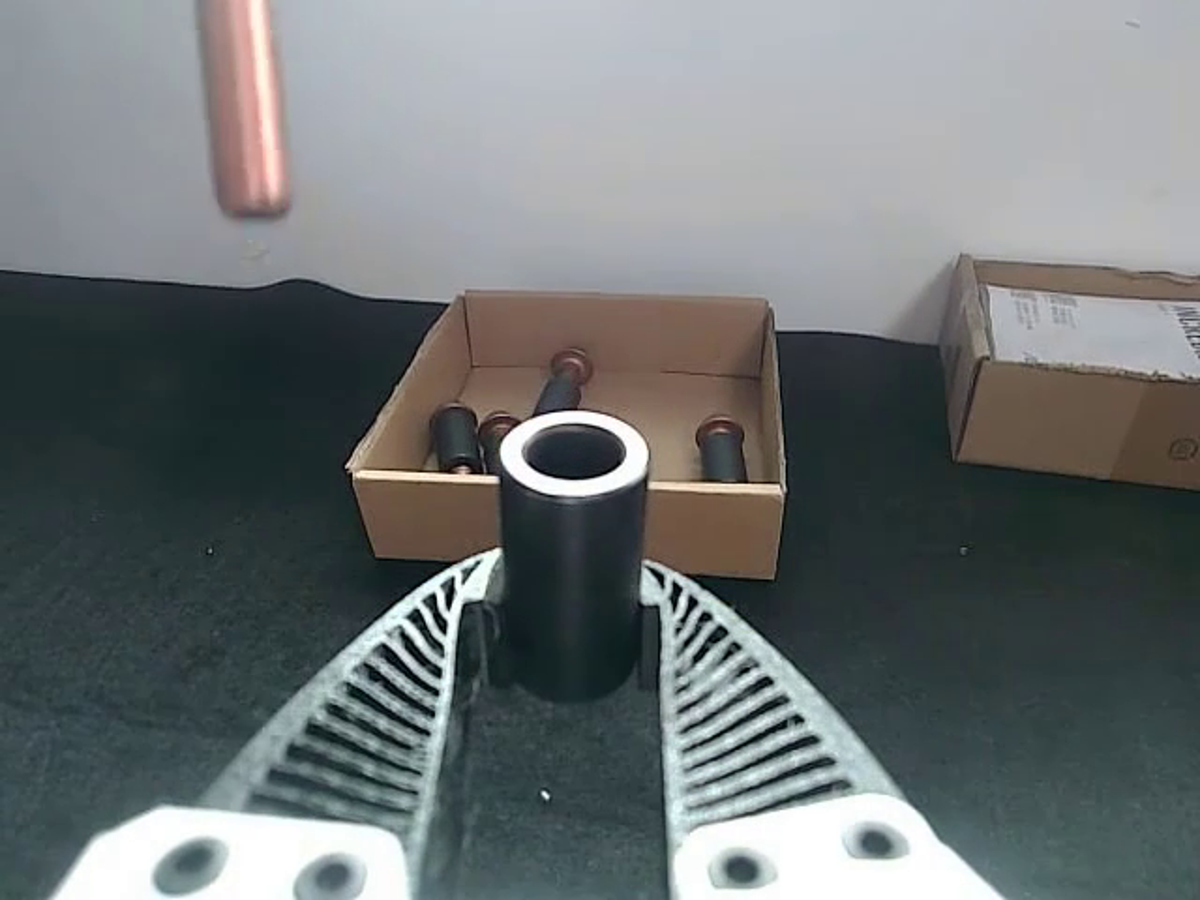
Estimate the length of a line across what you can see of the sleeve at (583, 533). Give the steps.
True size ≈ 1.8 cm
Opposite edges: (501, 533), (644, 533)
Size in pixels = 644 - 501 = 143 px
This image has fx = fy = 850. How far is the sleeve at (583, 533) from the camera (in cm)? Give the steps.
Distance = focal length * true size / size in pixels = 850 * 1.8 / 143 = 10.7 cm
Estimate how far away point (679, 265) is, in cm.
46.6
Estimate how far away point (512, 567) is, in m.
0.109
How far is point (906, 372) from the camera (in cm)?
43.9
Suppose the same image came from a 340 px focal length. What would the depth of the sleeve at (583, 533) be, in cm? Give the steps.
Distance = focal length * true size / size in pixels = 340 * 1.8 / 143 = 4.3 cm
